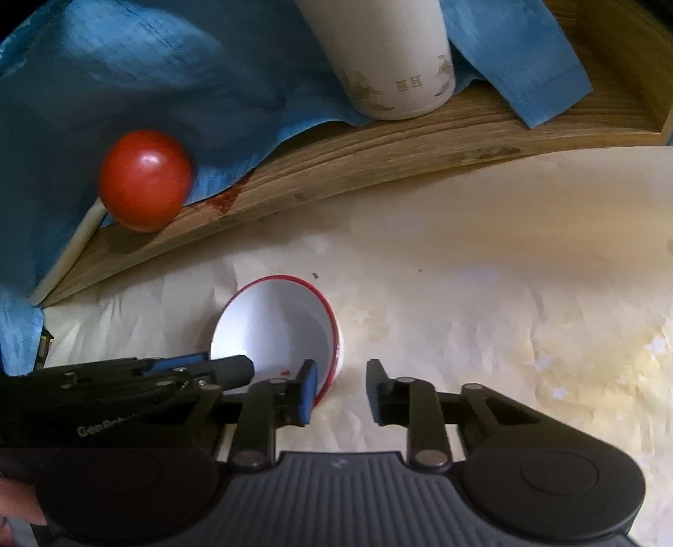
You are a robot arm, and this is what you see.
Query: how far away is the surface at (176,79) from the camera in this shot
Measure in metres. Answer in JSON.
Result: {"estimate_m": 0.139}
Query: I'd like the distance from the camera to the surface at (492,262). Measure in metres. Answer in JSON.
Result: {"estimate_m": 0.169}
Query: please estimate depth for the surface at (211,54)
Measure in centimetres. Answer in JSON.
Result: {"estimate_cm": 13.4}
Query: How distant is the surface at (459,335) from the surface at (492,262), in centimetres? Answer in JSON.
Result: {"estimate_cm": 4.8}
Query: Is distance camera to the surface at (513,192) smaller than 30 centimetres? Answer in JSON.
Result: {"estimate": true}
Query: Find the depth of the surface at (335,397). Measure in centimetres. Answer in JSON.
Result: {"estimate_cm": 18.3}
